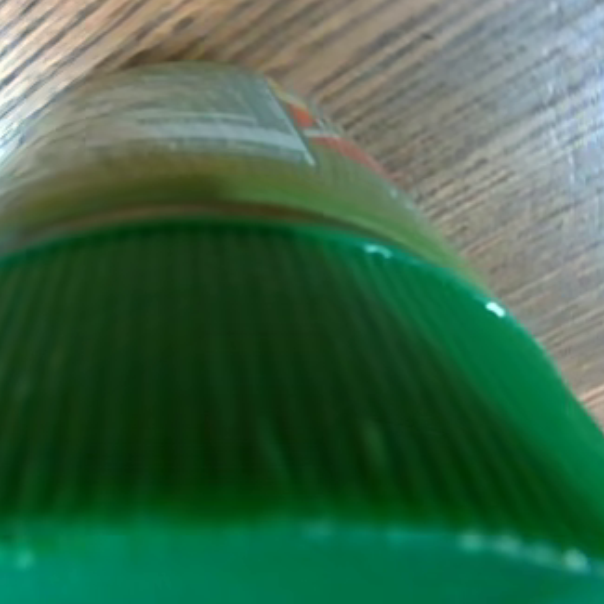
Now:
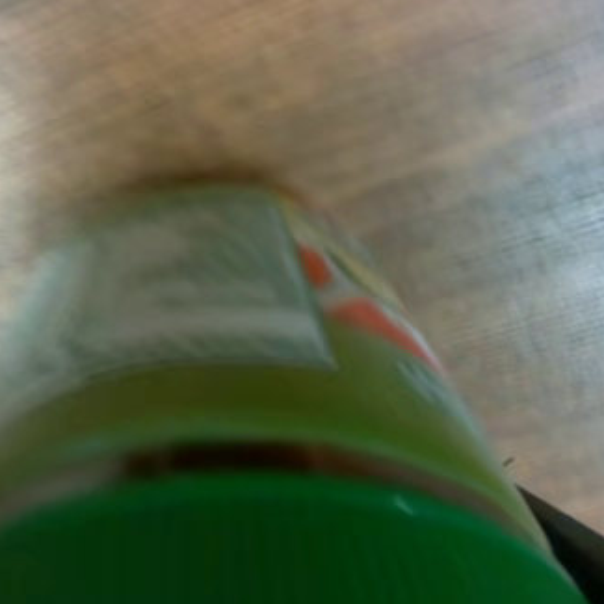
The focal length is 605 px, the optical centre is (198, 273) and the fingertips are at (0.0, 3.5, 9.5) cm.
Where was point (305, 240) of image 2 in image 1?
[288, 100]
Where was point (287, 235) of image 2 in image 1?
[270, 92]
